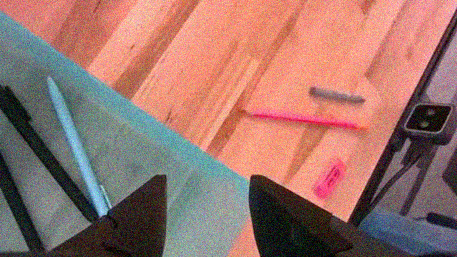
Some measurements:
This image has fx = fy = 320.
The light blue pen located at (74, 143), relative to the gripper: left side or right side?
left

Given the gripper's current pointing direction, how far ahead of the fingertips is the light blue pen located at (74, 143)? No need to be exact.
around 14 cm

